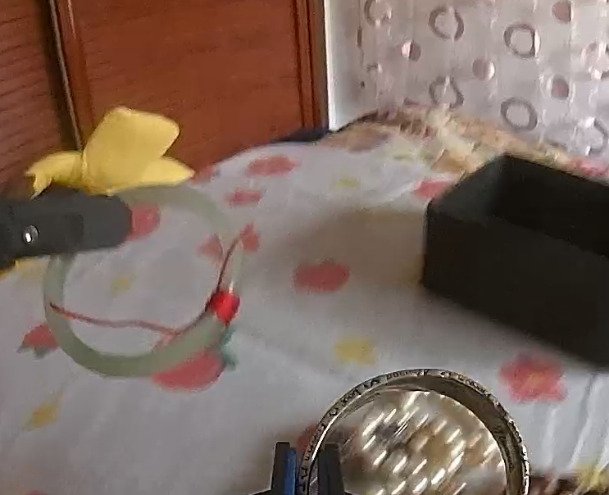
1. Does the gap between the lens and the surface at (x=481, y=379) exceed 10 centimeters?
yes
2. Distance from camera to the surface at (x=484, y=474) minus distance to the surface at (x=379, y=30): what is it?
around -198.0 centimeters
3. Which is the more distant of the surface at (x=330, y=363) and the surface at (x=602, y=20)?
the surface at (x=602, y=20)
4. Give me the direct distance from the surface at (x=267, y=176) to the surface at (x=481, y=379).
around 30.0 centimeters
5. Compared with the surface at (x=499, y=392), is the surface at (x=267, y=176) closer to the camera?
no
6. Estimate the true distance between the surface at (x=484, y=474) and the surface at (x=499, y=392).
around 6.4 centimeters
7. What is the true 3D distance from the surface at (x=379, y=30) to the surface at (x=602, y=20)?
around 98.4 centimeters
